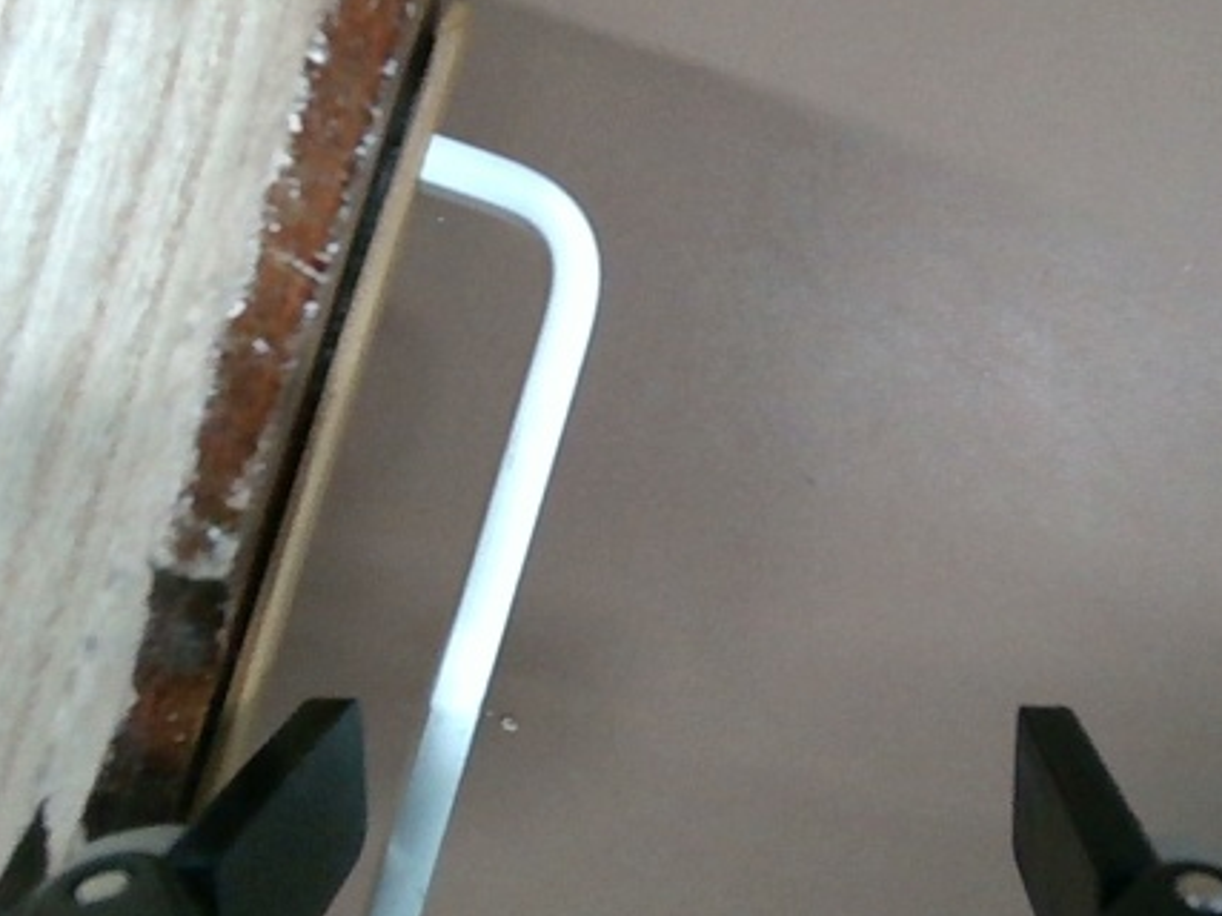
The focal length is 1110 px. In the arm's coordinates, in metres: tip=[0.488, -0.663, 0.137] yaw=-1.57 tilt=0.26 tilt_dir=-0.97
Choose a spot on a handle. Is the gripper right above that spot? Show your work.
Handle: pixel (507, 505)
Where the gripper would land: (611, 601)
Gap right in the image ≈ -0.027 m
Gap up in the image ≈ 0.027 m
Image right, in the arm's axes = (cos(yaw), sin(yaw)) = (cos(-1.57), sin(-1.57)) = (0.001, -1.000)
Image up, in the arm's axes = (-sin(yaw), cos(yaw)) = (1.000, 0.001)
Move = gap right × image right + gap up × image up = -0.027 × (0.001, -1.000) + 0.027 × (1.000, 0.001) = (0.027, 0.027) m
Goal = tip + move = (0.488, -0.663) + (0.027, 0.027) = (0.515, -0.636) m
Length of the move = √(0.027² + 0.027²) = 0.038 m
Lined up (within 0.02 m)? 0.038 ≥ 0.02, so no
